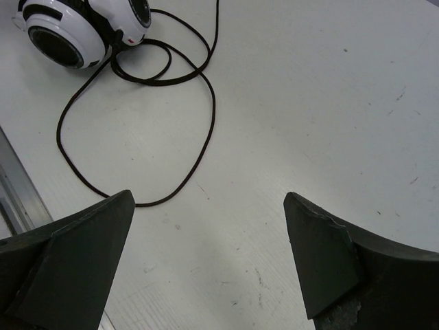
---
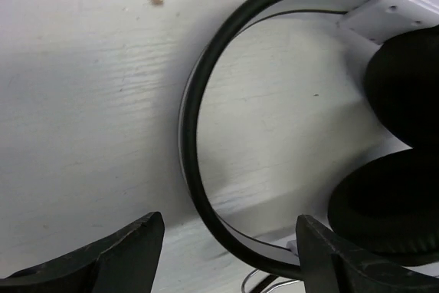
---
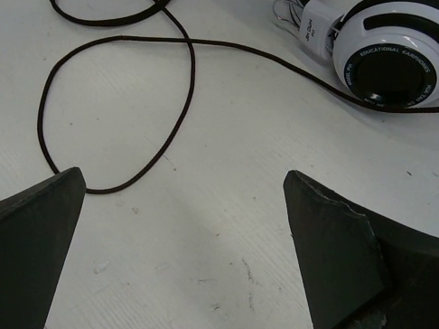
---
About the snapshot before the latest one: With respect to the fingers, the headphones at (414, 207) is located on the right.
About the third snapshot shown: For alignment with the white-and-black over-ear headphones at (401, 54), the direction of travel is right.
